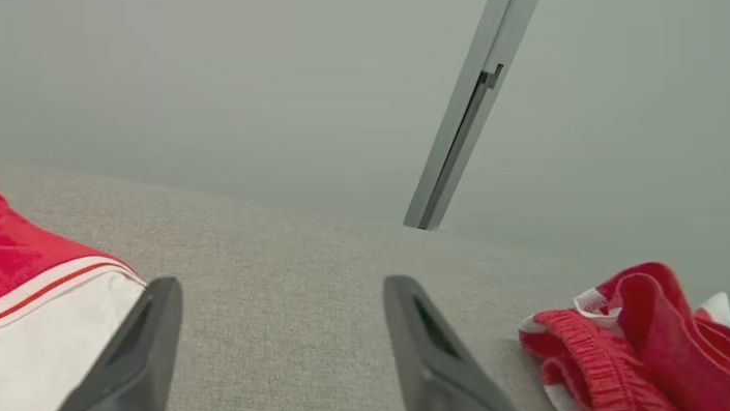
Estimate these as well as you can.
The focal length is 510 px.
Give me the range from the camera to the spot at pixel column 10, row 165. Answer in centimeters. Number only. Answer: 39.3
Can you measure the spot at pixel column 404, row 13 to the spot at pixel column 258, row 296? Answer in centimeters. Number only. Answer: 49.4
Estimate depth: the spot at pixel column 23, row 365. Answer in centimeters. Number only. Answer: 19.2
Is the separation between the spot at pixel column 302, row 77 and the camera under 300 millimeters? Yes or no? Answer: no
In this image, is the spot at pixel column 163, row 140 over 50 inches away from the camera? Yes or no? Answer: no
